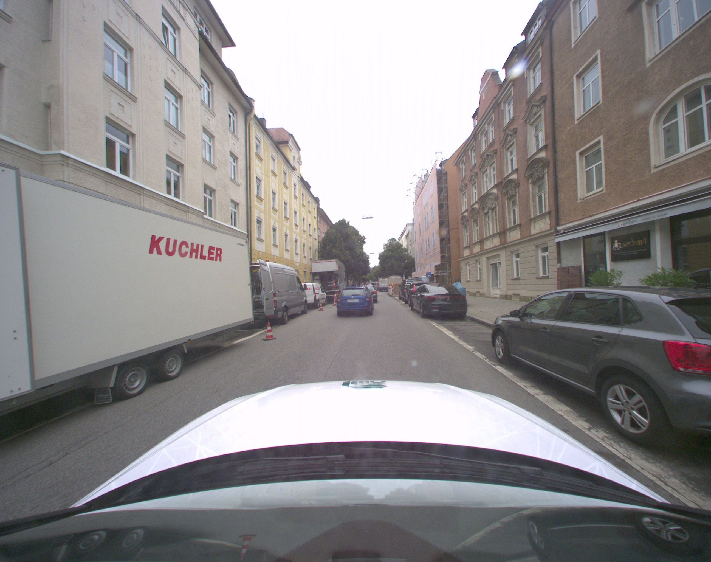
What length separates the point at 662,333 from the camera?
7.65 feet

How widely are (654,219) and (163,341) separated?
1362 cm

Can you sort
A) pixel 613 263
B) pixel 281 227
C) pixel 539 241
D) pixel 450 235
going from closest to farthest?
1. pixel 613 263
2. pixel 539 241
3. pixel 281 227
4. pixel 450 235

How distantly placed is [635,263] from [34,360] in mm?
14467

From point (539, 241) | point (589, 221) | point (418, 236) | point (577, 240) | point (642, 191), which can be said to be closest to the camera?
point (642, 191)

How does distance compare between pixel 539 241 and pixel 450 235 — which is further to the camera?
pixel 450 235

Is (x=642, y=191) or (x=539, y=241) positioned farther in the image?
(x=539, y=241)

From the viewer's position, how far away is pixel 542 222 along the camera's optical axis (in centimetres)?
1427

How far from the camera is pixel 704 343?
7.14 feet

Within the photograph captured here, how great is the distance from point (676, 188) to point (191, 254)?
13.0 m

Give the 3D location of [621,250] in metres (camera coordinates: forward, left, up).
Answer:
(9.59, -9.41, 1.04)

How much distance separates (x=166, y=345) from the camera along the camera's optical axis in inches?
176

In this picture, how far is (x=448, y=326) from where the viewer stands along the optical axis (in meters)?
9.31

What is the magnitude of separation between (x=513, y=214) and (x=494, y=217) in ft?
8.08

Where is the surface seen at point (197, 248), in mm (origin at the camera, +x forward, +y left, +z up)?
(5461, 3339, 622)

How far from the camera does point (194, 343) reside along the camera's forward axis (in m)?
5.60

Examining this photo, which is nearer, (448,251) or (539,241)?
(539,241)

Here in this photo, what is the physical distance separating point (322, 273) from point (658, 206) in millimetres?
22775

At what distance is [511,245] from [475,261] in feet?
21.5

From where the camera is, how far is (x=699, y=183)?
7.19 m

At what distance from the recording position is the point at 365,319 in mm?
11591

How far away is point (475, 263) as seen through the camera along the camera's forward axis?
2406cm

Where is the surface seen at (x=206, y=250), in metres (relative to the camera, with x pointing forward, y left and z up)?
(5.72, 3.32, 0.61)
